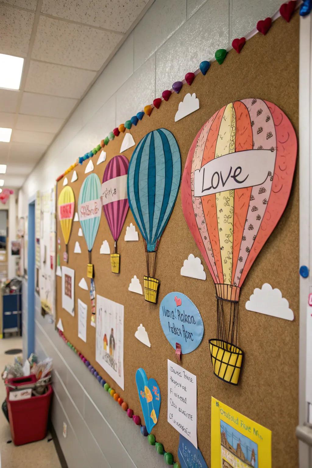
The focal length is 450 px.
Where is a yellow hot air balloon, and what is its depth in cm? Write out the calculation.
Position in the image: (66, 212)
Endpoints: (66, 185), (66, 261)
Size in the image = 261 − 185 = 76 px
Real size ≈ 46.5 cm
Depth = focal length × real size ÷ size in the image = 450 × 46.5 ÷ 76 = 275.3 cm
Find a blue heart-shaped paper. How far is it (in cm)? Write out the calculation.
Position in the image: (148, 398)
Endpoints: (143, 369), (150, 433)
Size in the image = √((150 − 143)² + (433 − 369)²) = 64 px
Real size ≈ 22.5 cm
Depth = focal length × real size ÷ size in the image = 450 × 22.5 ÷ 64 = 158.2 cm
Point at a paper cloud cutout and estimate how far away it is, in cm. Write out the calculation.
Position in the image: (270, 303)
Endpoints: (251, 295), (293, 313)
Size in the image = √((293 − 251)² + (313 − 295)²) = 46 px
Real size ≈ 11.2 cm
Depth = focal length × real size ÷ size in the image = 450 × 11.2 ÷ 46 = 109.6 cm
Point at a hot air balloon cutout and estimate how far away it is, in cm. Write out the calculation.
Position in the image: (237, 204)
Endpoints: (219, 377), (249, 98)
Size in the image = √((249 − 219)² + (377 − 98)²) = 281 px
Real size ≈ 73.5 cm
Depth = focal length × real size ÷ size in the image = 450 × 73.5 ÷ 281 = 117.7 cm
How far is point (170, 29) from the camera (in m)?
1.508
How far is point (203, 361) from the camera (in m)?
1.297
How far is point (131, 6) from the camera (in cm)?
163.6
